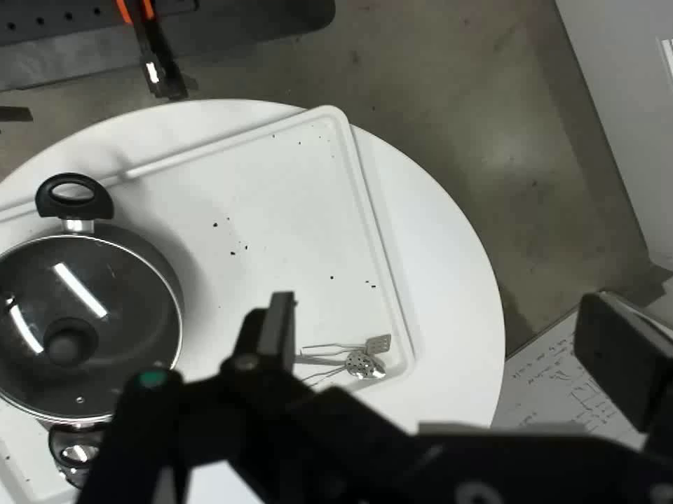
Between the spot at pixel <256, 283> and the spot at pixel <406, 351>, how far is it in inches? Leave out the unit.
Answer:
10.4
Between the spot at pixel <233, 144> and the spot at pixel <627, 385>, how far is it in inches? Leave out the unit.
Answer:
24.6
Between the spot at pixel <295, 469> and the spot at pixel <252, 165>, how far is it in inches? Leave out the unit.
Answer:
25.4
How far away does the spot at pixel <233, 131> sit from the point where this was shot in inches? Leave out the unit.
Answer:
27.5
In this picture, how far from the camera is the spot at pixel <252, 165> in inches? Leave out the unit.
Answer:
28.1
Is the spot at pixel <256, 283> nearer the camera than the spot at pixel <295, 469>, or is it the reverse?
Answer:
spot at pixel <295, 469>
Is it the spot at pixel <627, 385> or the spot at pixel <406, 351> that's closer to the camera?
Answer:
spot at pixel <627, 385>
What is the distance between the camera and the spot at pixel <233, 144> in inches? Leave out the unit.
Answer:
27.3
